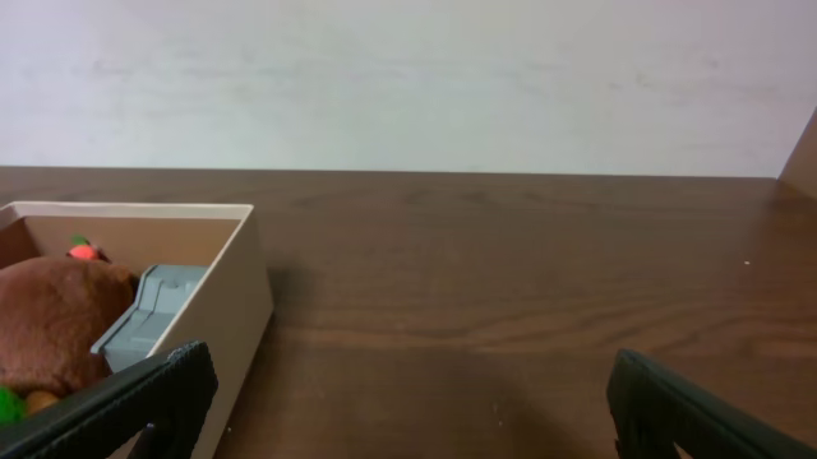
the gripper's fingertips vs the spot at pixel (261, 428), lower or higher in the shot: Higher.
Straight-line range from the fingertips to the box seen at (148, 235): 29.2cm.
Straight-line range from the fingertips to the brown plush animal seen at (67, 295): 25.8cm.
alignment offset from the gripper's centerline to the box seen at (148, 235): 19.5cm to the left, 6.3cm down.
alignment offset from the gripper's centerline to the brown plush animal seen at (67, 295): 20.7cm to the left, 7.0cm down.
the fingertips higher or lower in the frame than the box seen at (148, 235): Lower.
